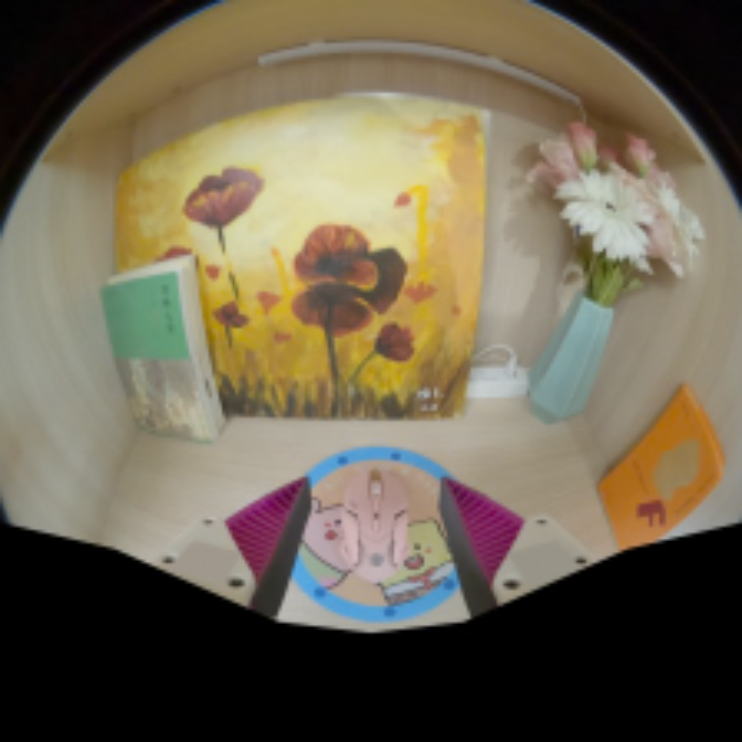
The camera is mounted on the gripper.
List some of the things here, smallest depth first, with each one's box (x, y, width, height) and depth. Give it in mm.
1. round blue cartoon coaster: [292, 447, 168, 176], 229 mm
2. green book: [103, 255, 122, 186], 266 mm
3. yellow poppy painting: [116, 96, 371, 325], 280 mm
4. light blue vase: [530, 295, 83, 129], 317 mm
5. white power strip: [467, 344, 63, 54], 413 mm

